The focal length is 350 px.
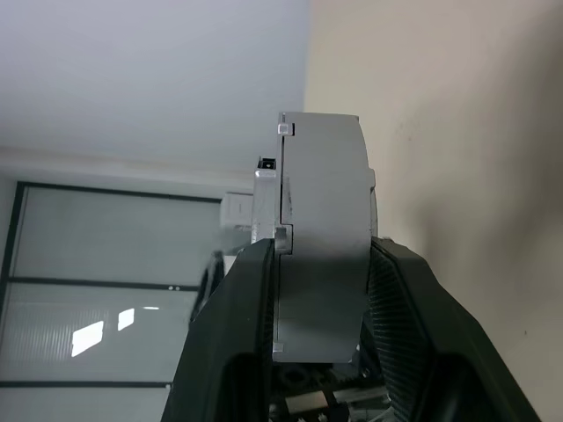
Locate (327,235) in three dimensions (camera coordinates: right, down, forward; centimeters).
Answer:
(1.3, 0.6, 8.8)

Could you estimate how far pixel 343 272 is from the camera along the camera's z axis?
0.291 ft

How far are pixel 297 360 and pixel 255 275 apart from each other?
44 mm

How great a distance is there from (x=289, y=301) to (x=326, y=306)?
0.010m

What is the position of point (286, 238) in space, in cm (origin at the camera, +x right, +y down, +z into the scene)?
(0.2, 0.7, 8.8)

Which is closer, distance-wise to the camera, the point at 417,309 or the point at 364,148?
the point at 417,309

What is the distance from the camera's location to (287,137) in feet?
0.329

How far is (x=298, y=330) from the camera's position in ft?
0.315

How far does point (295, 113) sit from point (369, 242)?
46mm

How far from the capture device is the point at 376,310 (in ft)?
0.280

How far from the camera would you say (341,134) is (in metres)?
0.102

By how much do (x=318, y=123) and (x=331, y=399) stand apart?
0.322ft

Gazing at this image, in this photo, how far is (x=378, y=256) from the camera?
83 millimetres

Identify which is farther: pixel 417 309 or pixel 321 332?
pixel 321 332

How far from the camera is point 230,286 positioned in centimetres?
7.1

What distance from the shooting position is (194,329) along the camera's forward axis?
0.212ft

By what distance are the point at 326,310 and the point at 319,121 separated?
55mm

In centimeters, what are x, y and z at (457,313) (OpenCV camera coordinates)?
(3.4, 2.0, 6.5)

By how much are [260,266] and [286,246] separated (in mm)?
14

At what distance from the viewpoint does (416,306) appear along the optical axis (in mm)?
66
